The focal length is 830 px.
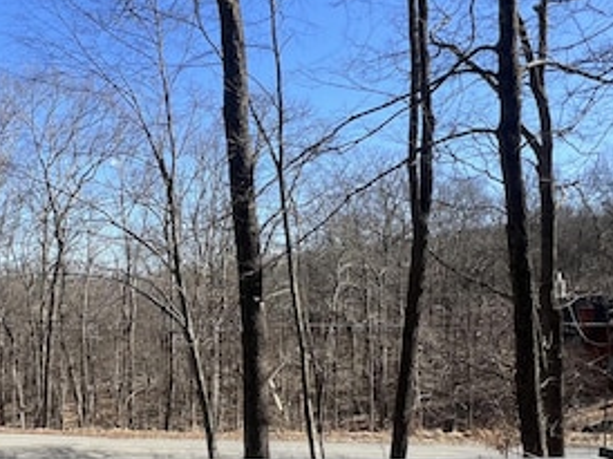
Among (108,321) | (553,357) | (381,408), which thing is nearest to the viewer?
(553,357)

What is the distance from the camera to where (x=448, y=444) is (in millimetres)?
17001

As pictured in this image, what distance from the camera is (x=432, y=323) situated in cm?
2898

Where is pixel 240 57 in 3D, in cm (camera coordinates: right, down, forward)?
(-64, -158, 794)

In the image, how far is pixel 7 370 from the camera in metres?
30.9

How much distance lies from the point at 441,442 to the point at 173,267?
22.2ft

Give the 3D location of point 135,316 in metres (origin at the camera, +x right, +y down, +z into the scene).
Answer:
(-6.50, 3.30, 30.85)

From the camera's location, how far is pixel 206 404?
13.4 meters

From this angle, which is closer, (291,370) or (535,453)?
(535,453)

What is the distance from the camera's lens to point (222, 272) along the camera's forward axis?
22.6 metres

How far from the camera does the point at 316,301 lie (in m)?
28.3

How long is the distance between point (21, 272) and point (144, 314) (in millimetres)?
4936

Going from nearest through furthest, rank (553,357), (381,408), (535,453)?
(535,453), (553,357), (381,408)

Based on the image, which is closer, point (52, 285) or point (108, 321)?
point (52, 285)

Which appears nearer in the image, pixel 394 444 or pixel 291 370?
pixel 394 444

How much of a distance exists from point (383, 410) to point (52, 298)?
11.2 m

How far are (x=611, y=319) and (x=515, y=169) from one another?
3.21 meters

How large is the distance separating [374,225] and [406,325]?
45.8ft

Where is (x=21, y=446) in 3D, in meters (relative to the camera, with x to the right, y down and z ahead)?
(-5.32, 4.06, 14.65)

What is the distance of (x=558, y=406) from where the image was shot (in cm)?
1035

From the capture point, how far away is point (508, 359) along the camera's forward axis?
1588 cm

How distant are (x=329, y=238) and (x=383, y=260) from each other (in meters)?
7.21

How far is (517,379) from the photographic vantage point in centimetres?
755
